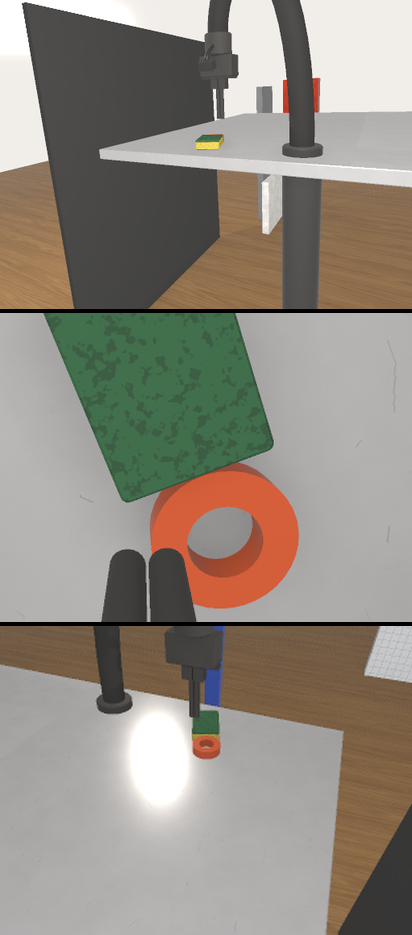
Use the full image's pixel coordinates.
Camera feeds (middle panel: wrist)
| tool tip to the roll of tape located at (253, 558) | 7.7 cm |
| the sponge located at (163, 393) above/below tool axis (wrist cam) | Up by 4.8 cm |
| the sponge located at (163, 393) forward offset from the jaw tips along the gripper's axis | 4.4 cm |
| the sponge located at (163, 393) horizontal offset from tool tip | Right by 0.7 cm |
